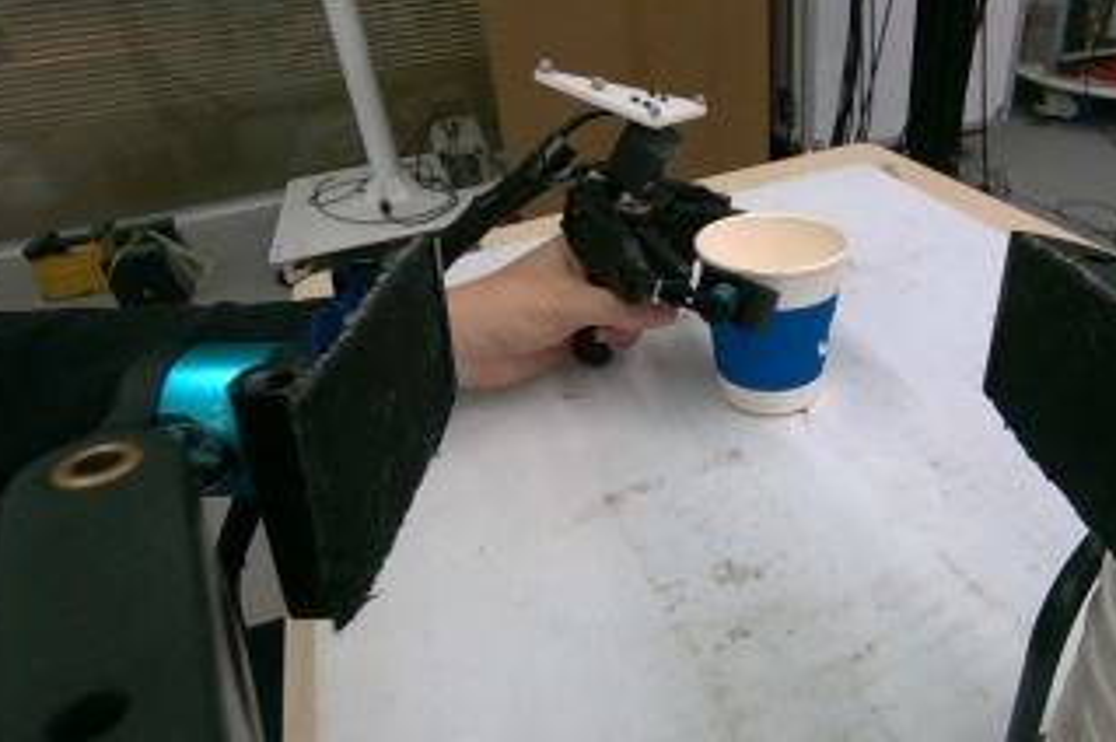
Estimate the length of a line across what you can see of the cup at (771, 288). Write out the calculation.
Actual size ≈ 10.9 cm
Edge pixels: (771, 215), (771, 414)
Size in the image = 414 - 215 = 199 px
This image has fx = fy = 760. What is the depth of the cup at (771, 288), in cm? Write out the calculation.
Distance = focal length * actual size / size in the image = 760 * 10.9 / 199 = 41.6 cm
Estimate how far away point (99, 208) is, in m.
2.241
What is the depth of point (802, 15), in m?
2.056
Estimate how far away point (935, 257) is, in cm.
55.9
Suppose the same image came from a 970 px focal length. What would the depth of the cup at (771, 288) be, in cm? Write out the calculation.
Distance = focal length * actual size / size in the image = 970 * 10.9 / 199 = 53.1 cm
